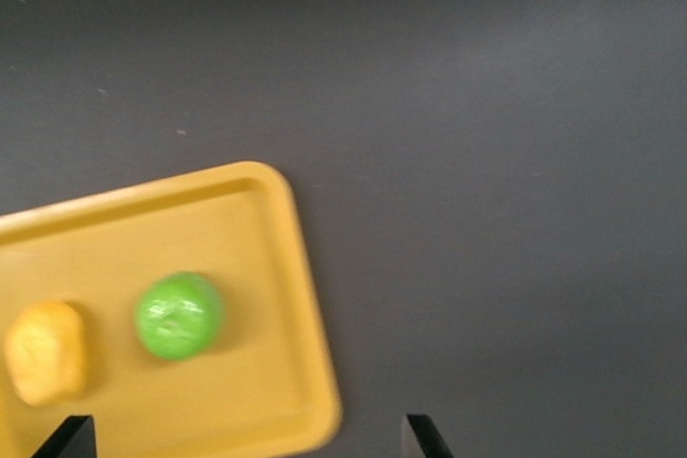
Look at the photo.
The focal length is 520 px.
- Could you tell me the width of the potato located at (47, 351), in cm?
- 6.7 cm, roughly.
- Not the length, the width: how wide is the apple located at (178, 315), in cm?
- Looks like 7.8 cm.
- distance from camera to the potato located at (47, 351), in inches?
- The camera is 17.2 in from the potato located at (47, 351).
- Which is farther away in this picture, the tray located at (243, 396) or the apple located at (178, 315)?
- The tray sits farther back.
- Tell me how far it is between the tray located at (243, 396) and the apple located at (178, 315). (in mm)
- Best guess: 119 mm.
